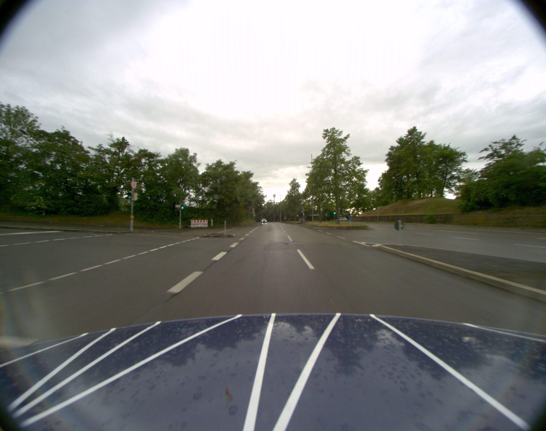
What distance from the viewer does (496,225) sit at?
16.5 metres

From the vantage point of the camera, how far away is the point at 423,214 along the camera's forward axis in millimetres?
26925

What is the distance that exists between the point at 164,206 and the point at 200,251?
19893 millimetres

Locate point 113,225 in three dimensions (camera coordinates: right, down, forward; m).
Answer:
(-17.63, 0.90, 20.99)

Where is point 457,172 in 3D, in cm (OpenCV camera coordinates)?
(3387, -843, 3541)

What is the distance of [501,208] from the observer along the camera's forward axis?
60.4 feet

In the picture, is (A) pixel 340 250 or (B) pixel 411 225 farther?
(B) pixel 411 225

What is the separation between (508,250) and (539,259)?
5.28ft

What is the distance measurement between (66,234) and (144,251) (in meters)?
8.08

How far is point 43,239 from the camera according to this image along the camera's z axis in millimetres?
9646

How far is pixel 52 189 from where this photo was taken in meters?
20.8

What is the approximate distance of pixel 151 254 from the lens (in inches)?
312

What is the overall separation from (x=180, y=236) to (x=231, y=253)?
7.23 meters

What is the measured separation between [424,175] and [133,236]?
43795 millimetres

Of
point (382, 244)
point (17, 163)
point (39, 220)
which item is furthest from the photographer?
point (17, 163)

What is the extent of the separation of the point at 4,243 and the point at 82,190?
1837 cm

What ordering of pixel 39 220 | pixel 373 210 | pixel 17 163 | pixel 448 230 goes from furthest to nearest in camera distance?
1. pixel 373 210
2. pixel 17 163
3. pixel 39 220
4. pixel 448 230

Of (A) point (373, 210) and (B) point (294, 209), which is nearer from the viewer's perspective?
(A) point (373, 210)

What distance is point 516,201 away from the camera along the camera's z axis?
18.0 m

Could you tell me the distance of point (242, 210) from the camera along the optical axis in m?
33.5

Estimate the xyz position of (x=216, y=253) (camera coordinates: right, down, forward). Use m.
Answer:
(-2.66, 1.64, 8.89)

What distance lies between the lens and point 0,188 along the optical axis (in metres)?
20.5

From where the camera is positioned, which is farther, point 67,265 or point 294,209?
point 294,209
